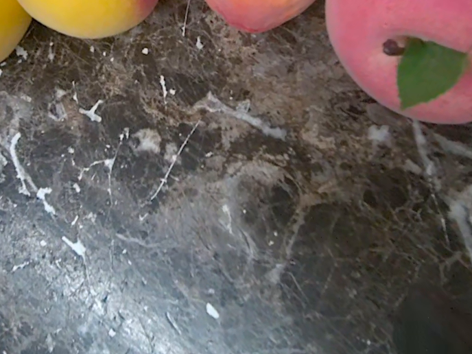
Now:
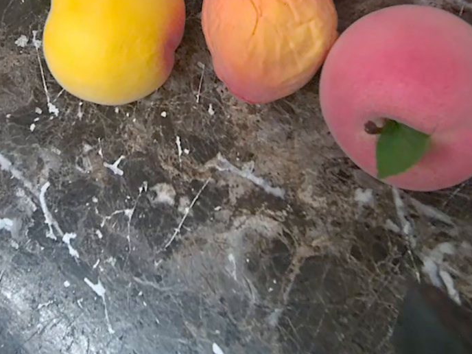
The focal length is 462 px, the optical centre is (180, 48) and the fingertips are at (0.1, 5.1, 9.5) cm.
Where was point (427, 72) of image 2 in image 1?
out of view
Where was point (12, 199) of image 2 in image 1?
out of view
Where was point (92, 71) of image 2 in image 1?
out of view
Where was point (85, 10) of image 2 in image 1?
out of view
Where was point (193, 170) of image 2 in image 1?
[180, 113]
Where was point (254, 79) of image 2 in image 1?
[254, 0]
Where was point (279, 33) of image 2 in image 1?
out of view
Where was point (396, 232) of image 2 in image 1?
[418, 173]
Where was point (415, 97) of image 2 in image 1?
[449, 4]
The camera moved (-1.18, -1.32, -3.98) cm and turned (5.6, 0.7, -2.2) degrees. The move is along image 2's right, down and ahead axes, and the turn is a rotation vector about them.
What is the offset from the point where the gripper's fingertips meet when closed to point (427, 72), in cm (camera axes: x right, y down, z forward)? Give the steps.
Match in image 1: out of view, so can't triangulate
Depth: about 18.6 cm
Right of the camera = (x - centre x) * depth / focal length = (427 - 180) * 18.6 / 462 = 9.9 cm
Down from the camera = (y - centre y) * depth / focal length = (72 - 48) * 18.6 / 462 = 1.0 cm
From the fingertips = (right, down, depth) - fingertips = (9.9, 1.0, 18.6) - (0.1, 5.1, 9.5) = (9.8, -4.1, 9.1) cm
If I closed now, would that point be between the fingertips? no
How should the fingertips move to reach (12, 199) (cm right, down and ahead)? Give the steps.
Match in image 1: out of view, so can't triangulate
Depth: about 29.2 cm
Right of the camera: about -10.6 cm
Down from the camera: about 8.9 cm
From the fingertips = (right, down, depth) - fingertips = (-10.6, 8.9, 29.2) - (0.1, 5.1, 9.5) = (-10.7, 3.8, 19.7) cm
If I closed now, would that point be between the fingertips? no
